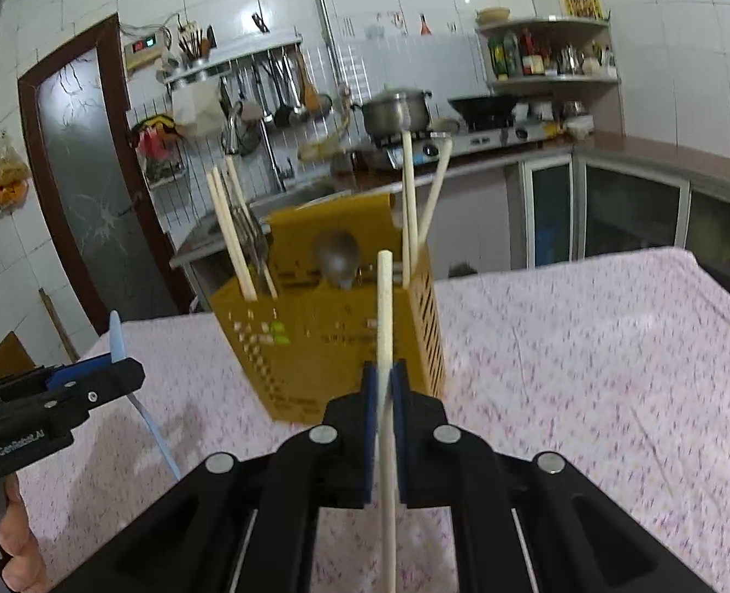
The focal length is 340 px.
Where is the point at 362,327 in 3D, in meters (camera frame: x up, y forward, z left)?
(-0.018, 0.197, 0.001)

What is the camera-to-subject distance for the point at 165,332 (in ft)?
1.59

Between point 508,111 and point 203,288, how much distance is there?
1299mm

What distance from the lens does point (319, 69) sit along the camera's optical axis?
3.972ft

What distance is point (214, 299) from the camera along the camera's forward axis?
0.23 m

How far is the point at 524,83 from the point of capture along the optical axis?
1378 mm

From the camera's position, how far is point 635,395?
0.19 meters

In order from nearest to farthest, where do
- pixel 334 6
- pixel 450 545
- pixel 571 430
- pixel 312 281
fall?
1. pixel 450 545
2. pixel 571 430
3. pixel 312 281
4. pixel 334 6

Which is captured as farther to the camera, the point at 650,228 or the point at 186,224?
the point at 186,224

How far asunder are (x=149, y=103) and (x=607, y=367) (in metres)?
1.64

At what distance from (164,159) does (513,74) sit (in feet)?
5.49

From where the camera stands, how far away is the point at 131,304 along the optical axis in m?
1.40

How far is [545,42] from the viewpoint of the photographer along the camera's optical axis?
3.904 ft

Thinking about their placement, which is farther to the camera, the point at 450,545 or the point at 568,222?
the point at 568,222

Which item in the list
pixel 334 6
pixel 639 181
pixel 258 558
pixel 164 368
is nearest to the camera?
pixel 258 558

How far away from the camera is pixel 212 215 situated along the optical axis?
125.3 cm

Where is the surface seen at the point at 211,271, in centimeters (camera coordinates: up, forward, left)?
(7.4, 97.9, 48.2)

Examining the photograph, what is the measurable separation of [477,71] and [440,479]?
74.88 inches

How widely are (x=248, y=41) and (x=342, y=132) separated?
0.61 m

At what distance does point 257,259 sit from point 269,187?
121.4cm

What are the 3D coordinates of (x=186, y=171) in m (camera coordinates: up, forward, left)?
(0.527, 1.230, 0.775)

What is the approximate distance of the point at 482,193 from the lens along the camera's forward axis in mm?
1123
